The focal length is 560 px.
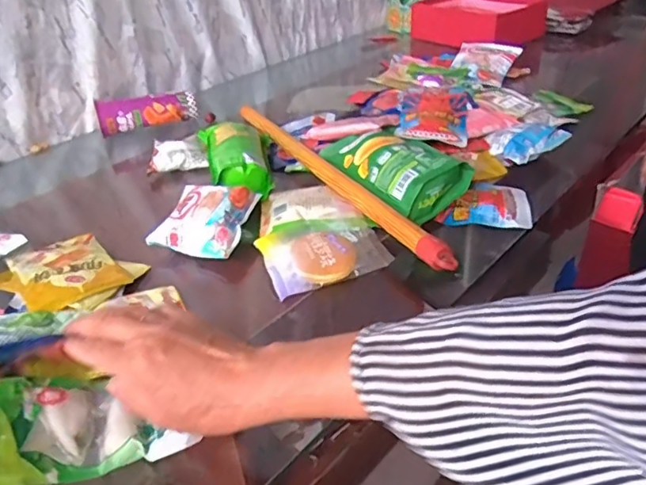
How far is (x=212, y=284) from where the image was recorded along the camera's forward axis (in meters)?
0.641

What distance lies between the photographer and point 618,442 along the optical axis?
0.908ft

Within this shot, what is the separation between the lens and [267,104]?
1.275 m

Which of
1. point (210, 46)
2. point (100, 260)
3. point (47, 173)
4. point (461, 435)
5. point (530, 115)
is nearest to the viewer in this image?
point (461, 435)

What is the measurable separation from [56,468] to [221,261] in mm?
296

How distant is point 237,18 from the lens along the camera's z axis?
3.919ft

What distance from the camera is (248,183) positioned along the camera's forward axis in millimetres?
731

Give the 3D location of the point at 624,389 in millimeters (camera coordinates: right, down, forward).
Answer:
(144, 70, 269)

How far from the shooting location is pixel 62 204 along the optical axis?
100.7cm

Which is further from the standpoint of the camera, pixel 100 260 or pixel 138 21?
pixel 138 21

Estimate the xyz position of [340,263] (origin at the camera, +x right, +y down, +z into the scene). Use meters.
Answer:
(0.019, 0.023, 0.612)

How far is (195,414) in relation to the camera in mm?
355

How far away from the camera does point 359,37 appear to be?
1.450 m

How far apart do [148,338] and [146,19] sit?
853 millimetres

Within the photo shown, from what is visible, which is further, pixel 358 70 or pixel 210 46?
pixel 358 70

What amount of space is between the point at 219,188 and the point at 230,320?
180 millimetres

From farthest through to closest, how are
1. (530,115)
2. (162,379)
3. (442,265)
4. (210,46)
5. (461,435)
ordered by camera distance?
(210,46)
(530,115)
(442,265)
(162,379)
(461,435)

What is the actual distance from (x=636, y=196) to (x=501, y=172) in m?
0.270

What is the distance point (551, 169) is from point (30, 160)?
34.24 inches

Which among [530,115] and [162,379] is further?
[530,115]

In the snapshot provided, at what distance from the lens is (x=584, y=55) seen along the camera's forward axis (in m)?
1.374

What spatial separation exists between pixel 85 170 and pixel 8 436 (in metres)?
0.739

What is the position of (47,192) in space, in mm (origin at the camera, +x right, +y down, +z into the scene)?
(-482, -87, 983)
